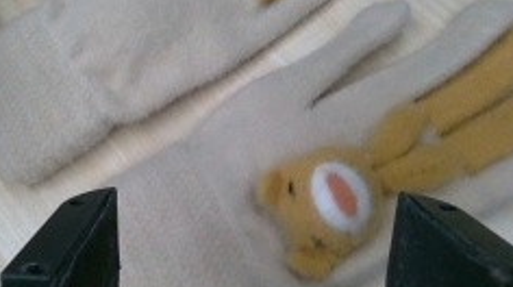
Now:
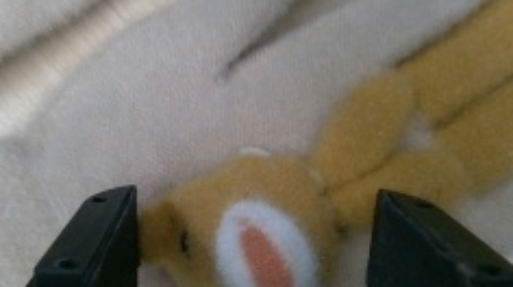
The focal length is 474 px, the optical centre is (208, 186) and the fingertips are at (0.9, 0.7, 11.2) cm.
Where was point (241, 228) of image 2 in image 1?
[326, 174]
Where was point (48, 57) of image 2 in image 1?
[198, 102]
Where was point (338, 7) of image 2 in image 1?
[377, 71]
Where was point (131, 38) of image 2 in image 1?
[255, 86]
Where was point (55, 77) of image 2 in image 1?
[202, 112]
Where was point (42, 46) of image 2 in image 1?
[195, 95]
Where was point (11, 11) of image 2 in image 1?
[183, 73]
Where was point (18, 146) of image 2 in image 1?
[184, 145]
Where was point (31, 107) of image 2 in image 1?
[188, 128]
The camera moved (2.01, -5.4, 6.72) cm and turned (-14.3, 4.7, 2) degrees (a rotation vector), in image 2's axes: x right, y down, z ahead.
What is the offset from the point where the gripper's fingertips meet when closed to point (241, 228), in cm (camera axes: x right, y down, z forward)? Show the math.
Match in image 1: (326, 174)
Lens distortion: small
Without the rotation = (326, 174) rotated by (14.3, -4.7, -2) degrees = (286, 50)
Shift in y = 50 − 228 = -178 px
Pixels from centre = 50 − 186 = -136 px
Depth = (focal length × move down − pixels from centre × move ahead) ÷ shift = (474 × (-5.4) − (-136) × 6.72) ÷ (-178) = (-2559.6 − (-913.92)) ÷ (-178) = -1645.68 ÷ (-178) = 9.2 cm
Right of the camera = (x − centre x) × depth ÷ focal length = (241 − 208) × 9.2 ÷ 474 = 0.6 cm
Down from the camera = (y − centre y) × depth ÷ focal length = (228 − 186) × 9.2 ÷ 474 = 0.8 cm
Offset = (right, down, depth) − fingertips = (0.6, 0.8, 9.2) − (0.9, 0.7, 11.2) = (-0.3, 0.1, -2.0) cm
Would the fingertips close on that exact spot? yes
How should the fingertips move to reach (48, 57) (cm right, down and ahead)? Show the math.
Match in image 1: (198, 102)
Lens distortion: small
Without the rotation = (198, 102) rotated by (14.3, -4.7, -2) degrees = (151, -28)
Shift in x = 151 − 48 = 103 px
Pixels from centre = 151 − 208 = -57 px
Depth = (focal length × move right − pixels from centre × move ahead) ÷ shift = (474 × 2.01 − (-57) × 6.72) ÷ 103 = (952.74 − (-383.04)) ÷ 103 = 1335.78 ÷ 103 = 13.0 cm
Right of the camera = (x − centre x) × depth ÷ focal length = (48 − 208) × 13.0 ÷ 474 = -4.4 cm
Down from the camera = (y − centre y) × depth ÷ focal length = (57 − 186) × 13.0 ÷ 474 = -3.5 cm
Offset = (right, down, depth) − fingertips = (-4.4, -3.5, 13.0) − (0.9, 0.7, 11.2) = (-5.3, -4.2, 1.8) cm
Would the fingertips close on that exact spot? no
